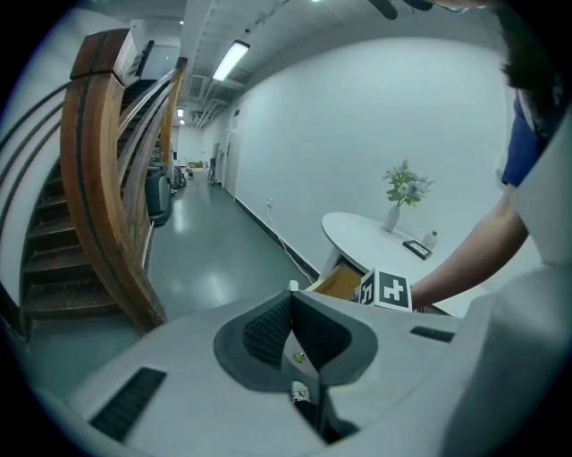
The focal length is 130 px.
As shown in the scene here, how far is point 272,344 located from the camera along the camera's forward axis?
2.75 inches

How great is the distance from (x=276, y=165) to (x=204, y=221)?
1.19 m

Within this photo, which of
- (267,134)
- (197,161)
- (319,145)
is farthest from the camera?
(197,161)

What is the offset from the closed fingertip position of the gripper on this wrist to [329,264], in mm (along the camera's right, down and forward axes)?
(164, 108, 427)

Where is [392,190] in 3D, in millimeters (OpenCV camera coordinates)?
(423, -144, 456)

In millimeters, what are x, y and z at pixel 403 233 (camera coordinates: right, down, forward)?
(637, 41, 610)

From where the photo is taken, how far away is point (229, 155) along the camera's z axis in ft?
8.70

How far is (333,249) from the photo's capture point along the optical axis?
0.54 metres

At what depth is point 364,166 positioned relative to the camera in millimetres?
754

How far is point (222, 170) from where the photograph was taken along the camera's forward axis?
3055 millimetres

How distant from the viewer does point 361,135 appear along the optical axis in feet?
2.37

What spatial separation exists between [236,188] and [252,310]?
8.782 feet

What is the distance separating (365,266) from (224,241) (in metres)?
1.43

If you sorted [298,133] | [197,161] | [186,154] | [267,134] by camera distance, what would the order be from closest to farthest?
[298,133]
[267,134]
[186,154]
[197,161]

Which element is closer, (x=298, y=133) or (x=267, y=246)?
(x=298, y=133)

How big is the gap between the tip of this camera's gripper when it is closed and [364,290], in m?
0.16

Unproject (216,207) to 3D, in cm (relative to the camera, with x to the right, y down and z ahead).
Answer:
(-120.0, -31.2, 210.5)

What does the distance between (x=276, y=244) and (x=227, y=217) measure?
890mm

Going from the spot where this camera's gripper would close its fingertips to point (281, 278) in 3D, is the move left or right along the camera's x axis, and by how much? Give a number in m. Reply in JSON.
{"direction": "left", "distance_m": 0.061}

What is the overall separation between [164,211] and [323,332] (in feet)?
6.50

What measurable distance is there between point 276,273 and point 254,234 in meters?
0.68

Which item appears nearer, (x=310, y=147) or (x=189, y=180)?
(x=310, y=147)

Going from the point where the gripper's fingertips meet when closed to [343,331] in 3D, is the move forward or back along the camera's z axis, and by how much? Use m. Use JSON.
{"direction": "back", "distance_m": 0.058}

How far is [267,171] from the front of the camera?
1.58 m

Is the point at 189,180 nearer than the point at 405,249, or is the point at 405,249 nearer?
the point at 405,249

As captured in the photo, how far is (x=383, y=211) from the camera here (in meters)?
0.70

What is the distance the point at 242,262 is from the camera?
1.20 metres
